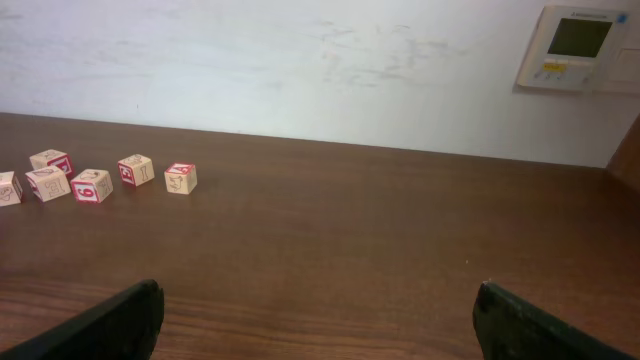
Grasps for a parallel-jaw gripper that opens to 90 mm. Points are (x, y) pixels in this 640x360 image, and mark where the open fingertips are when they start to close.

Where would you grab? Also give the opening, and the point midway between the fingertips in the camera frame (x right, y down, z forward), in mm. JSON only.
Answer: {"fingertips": [[119, 185], [155, 168]], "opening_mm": 59, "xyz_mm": [-248, -3, 448]}

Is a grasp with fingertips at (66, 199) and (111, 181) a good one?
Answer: Yes

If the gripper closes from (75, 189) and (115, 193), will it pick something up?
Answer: Yes

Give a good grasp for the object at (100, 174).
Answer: [[86, 206], [115, 179]]

